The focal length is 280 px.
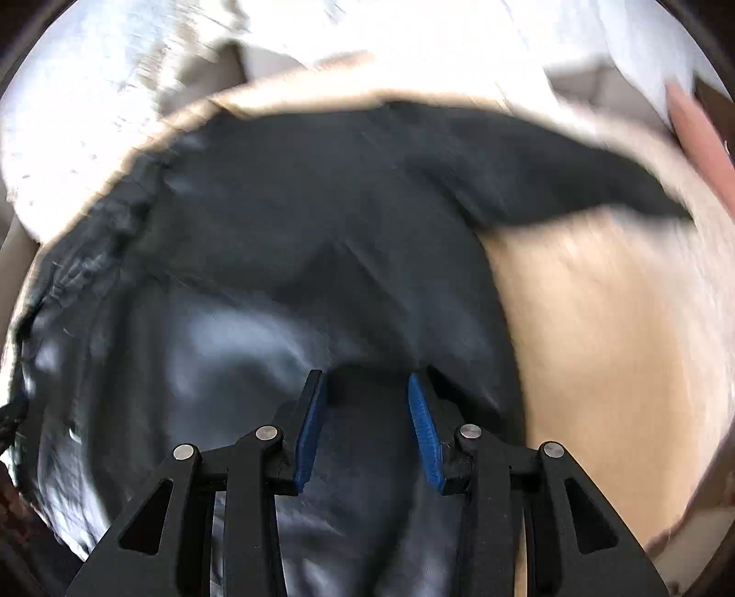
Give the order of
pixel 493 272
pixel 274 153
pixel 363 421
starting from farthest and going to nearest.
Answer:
pixel 274 153, pixel 493 272, pixel 363 421

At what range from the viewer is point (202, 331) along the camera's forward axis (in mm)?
158

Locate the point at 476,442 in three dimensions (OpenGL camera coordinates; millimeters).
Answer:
(32, -38, -72)

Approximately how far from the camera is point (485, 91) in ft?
0.926

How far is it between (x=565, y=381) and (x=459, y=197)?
151 millimetres

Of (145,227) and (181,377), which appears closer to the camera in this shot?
(181,377)

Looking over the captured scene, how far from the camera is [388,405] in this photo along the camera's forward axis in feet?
0.426

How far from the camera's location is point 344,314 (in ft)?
0.522

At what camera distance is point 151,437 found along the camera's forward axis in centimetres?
12.3

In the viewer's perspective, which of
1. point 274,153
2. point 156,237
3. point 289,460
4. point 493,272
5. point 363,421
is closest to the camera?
point 289,460

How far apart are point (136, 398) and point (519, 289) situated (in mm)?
252

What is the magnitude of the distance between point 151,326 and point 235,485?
15.9 centimetres

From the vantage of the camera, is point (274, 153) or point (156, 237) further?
point (274, 153)

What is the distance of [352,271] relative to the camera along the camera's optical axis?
17.9 cm

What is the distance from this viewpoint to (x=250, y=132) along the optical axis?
31.1cm

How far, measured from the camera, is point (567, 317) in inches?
5.91

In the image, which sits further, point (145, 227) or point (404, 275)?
point (145, 227)

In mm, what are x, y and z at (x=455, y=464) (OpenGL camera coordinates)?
(25, -43, -69)

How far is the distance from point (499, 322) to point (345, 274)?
97mm

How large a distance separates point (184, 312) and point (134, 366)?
0.176 feet

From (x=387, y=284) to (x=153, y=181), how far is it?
0.365 m

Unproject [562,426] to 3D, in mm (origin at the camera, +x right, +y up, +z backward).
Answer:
(108, -63, -119)

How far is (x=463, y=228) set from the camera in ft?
0.609
